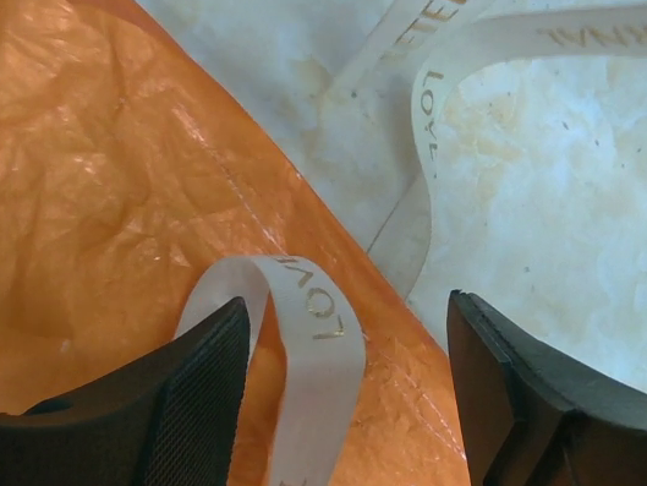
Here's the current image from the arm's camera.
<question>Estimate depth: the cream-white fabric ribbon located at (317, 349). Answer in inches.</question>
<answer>Somewhere near 5.7 in.</answer>
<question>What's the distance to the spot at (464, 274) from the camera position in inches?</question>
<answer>Depth: 8.5 in.</answer>
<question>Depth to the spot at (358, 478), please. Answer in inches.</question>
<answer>6.9 in from the camera.</answer>
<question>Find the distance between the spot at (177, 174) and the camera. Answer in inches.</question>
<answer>6.3 in.</answer>
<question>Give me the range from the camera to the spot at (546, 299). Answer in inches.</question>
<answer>The depth is 8.9 in.</answer>
